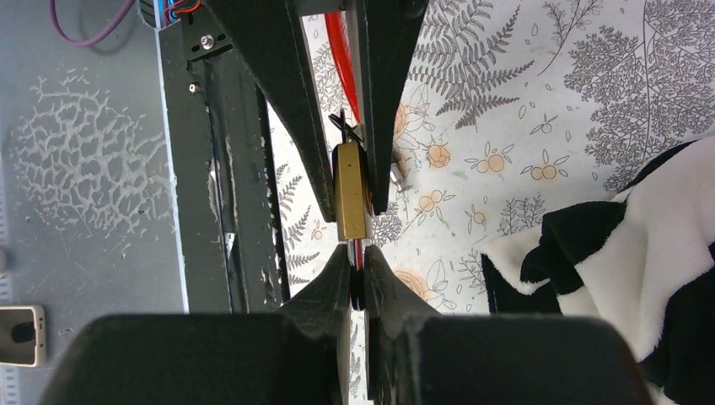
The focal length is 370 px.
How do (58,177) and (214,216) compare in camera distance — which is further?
(58,177)

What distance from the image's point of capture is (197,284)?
380mm

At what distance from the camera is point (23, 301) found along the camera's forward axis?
1.651 feet

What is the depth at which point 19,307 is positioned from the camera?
19.19 inches

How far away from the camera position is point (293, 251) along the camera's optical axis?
1.115ft

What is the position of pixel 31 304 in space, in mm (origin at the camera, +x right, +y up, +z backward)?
(-452, -134, -495)

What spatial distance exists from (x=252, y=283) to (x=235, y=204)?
80mm

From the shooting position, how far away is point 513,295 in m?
0.248

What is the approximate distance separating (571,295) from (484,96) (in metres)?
0.154

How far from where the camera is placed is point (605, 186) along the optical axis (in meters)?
0.246

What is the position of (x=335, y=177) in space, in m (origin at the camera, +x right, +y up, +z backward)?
(-0.009, 0.010, -0.123)

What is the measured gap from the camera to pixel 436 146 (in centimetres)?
29.0

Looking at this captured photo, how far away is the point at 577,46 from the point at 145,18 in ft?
1.461

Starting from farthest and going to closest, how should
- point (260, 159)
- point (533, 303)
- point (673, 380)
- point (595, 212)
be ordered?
1. point (260, 159)
2. point (533, 303)
3. point (595, 212)
4. point (673, 380)

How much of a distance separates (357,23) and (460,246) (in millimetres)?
222

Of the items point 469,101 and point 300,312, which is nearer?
point 300,312

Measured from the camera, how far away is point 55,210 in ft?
1.565
